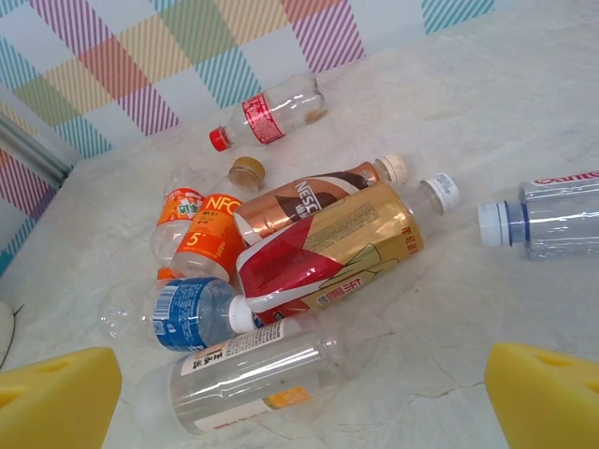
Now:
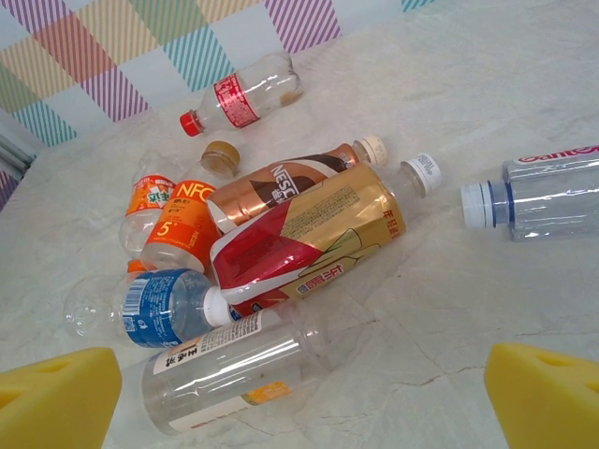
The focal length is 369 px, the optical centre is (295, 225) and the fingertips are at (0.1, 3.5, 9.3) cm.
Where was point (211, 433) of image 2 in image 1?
[232, 435]
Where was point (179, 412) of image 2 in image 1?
[203, 412]
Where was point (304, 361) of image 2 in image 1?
[323, 369]
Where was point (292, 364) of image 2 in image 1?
[311, 371]
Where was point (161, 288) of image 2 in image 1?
[190, 295]
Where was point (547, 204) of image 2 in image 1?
[562, 225]
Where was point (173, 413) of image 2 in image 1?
[198, 414]
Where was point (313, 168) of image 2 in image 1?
[335, 185]
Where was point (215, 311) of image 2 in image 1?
[239, 318]
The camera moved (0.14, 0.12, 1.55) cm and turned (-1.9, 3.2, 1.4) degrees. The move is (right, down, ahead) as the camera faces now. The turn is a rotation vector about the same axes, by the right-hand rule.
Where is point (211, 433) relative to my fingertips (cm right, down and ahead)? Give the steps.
Same point in image 1: (232, 435)
Lens distortion: small
Corrected for the turn = (232, 435) rotated by (1.9, -3.2, -1.4) degrees = (217, 423)
Disparity in y = 423 − 433 = -10 px
Pixels from centre = 423 − 225 = 198 px
Depth = (focal length × move down − pixels from centre × move ahead) ÷ disparity = (369 × 0.12 − 198 × 1.55) ÷ (-10) = (44.28 − 306.9) ÷ (-10) = -262.62 ÷ (-10) = 26.3 cm
Right of the camera ≈ -6.1 cm
Down from the camera ≈ 15.0 cm
From the fingertips = (right, down, depth) − fingertips = (-6.1, 15.0, 26.3) − (0.1, 3.5, 9.3) = (-6.2, 11.5, 17.0) cm
Between the fingers? no
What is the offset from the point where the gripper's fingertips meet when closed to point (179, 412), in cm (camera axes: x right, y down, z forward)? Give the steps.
Same point in image 1: (203, 412)
Lens distortion: small
Corrected for the turn = (203, 412) rotated by (1.9, -3.2, -1.4) degrees = (187, 402)
Disparity in y = 402 − 412 = -10 px
Pixels from centre = 402 − 225 = 177 px
Depth = (focal length × move down − pixels from centre × move ahead) ÷ disparity = (369 × 0.12 − 177 × 1.55) ÷ (-10) = (44.28 − 274.35) ÷ (-10) = -230.07 ÷ (-10) = 23.0 cm
Right of the camera = (x − centre x) × depth ÷ focal length = (179 − 295) × 23.0 ÷ 369 = -7.2 cm
Down from the camera = (y − centre y) × depth ÷ focal length = (412 − 225) × 23.0 ÷ 369 = 11.7 cm
From the fingertips = (right, down, depth) − fingertips = (-7.2, 11.7, 23.0) − (0.1, 3.5, 9.3) = (-7.3, 8.2, 13.7) cm
Between the fingers? no
